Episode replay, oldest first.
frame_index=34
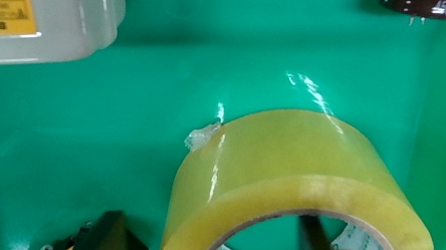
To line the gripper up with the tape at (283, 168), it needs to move 3 cm right.
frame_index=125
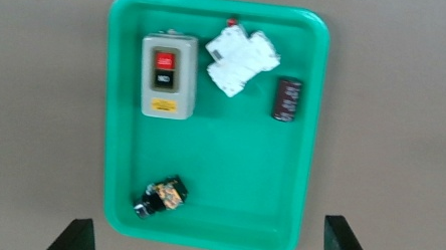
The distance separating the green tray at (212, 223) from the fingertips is 40 cm.
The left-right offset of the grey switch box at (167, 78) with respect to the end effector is 7 cm left.
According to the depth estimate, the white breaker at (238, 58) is 45 cm from the camera.
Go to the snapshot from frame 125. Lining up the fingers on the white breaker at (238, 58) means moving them 1 cm right and 6 cm up.
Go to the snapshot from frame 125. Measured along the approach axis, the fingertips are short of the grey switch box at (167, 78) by 29 cm.
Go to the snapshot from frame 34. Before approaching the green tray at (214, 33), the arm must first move 0 cm right and 8 cm up.
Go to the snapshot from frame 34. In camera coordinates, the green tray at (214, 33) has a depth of 16 cm.
